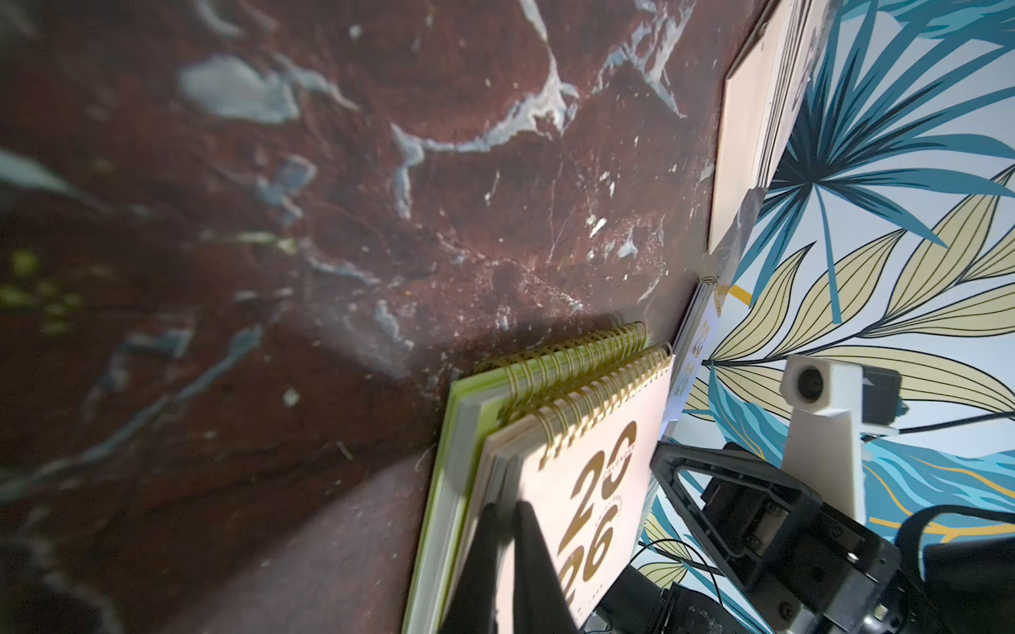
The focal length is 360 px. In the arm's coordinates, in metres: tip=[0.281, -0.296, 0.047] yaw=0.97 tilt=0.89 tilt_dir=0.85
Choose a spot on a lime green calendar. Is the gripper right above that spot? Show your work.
Lime green calendar: pixel (439, 522)
Where the gripper would land: (506, 516)
Error right in the picture ~ -0.009 m
Error up in the picture ~ -0.010 m
Picture right, in the arm's axes = (cos(yaw), sin(yaw)) = (cos(0.97), sin(0.97)) = (0.565, 0.825)
Picture up, in the arm's axes = (-sin(yaw), cos(yaw)) = (-0.825, 0.565)
Move = error right * picture right + error up * picture up = -0.009 * (0.565, 0.825) + (-0.010) * (-0.825, 0.565) = (0.003, -0.013) m
Target = tip + move = (0.281, -0.296) + (0.003, -0.013) = (0.284, -0.309) m
Length of the move = sqrt(0.003**2 + (-0.013)**2) = 0.013 m
Lined up (within 0.02 m)? 0.013 < 0.02, so yes
